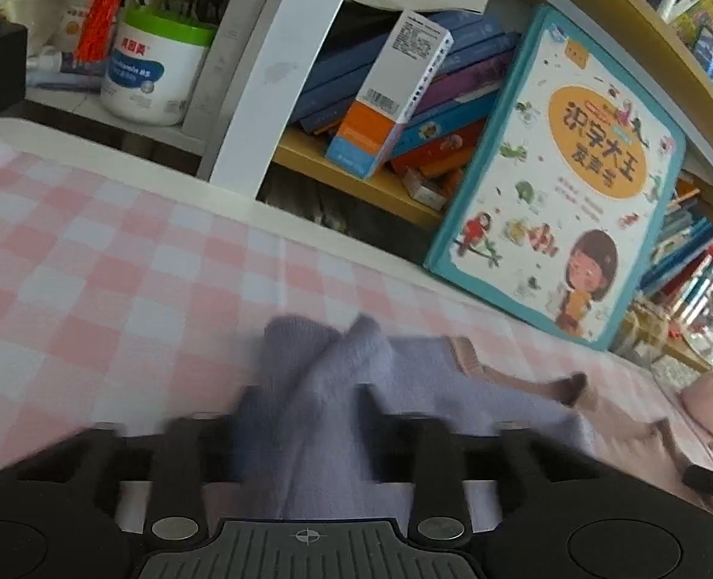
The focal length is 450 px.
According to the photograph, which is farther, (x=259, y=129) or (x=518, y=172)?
(x=518, y=172)

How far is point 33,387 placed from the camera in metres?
0.130

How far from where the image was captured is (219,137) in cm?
32.6

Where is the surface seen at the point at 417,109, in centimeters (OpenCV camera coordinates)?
(6.0, -16.7, 39.8)

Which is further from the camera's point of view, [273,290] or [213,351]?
[273,290]

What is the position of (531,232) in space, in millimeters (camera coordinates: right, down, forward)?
(159, -51, 386)

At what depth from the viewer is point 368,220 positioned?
0.429m

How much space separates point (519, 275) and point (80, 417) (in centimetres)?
36.0

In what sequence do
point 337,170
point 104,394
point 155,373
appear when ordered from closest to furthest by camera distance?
1. point 104,394
2. point 155,373
3. point 337,170

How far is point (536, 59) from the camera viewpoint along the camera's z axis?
1.149 ft

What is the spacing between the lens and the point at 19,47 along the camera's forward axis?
0.254m

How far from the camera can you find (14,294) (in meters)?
0.155

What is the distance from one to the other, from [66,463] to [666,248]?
689 millimetres

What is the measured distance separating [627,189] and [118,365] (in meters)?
0.464

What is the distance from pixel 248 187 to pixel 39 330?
0.702ft

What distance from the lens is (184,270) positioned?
0.229m

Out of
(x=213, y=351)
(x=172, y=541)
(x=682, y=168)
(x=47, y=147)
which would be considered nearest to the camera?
(x=172, y=541)

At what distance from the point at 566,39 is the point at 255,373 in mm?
400

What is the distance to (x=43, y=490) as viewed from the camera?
58mm

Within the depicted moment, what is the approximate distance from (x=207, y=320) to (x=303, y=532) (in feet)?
0.536

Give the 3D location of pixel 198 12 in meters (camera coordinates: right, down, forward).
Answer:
(-0.160, -0.294, 0.392)

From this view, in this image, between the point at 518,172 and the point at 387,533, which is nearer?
the point at 387,533

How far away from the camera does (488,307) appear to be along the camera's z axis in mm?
390
